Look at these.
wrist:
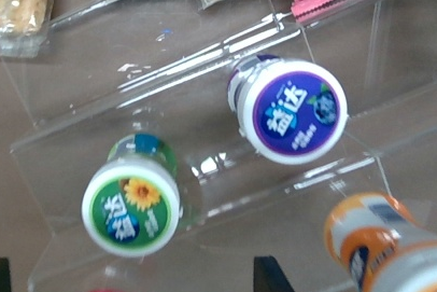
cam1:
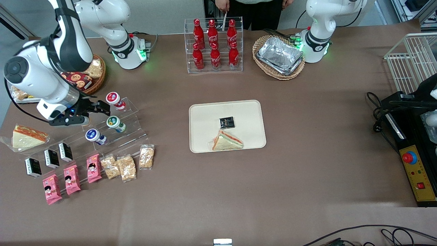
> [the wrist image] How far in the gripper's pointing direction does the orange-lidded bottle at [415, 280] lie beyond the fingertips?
1.1 centimeters
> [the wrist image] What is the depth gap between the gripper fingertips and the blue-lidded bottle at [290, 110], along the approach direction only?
6.7 centimeters
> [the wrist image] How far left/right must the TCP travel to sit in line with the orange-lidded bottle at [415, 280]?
11.3 centimeters to the right
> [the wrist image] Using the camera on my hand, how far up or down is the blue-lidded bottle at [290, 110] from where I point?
5.0 centimeters up
